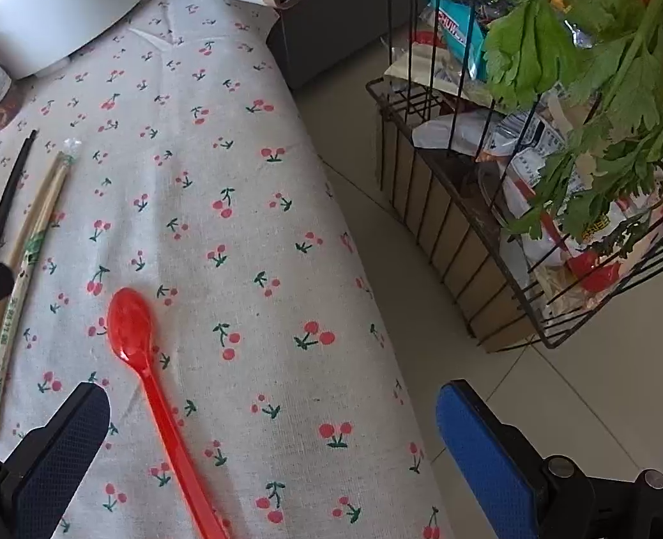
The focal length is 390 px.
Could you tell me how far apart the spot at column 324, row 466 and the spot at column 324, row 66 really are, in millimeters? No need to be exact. 635mm
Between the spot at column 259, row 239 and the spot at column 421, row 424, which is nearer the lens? The spot at column 259, row 239
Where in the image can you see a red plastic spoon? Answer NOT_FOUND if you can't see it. column 176, row 437
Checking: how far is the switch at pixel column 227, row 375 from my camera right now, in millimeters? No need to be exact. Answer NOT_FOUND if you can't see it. NOT_FOUND
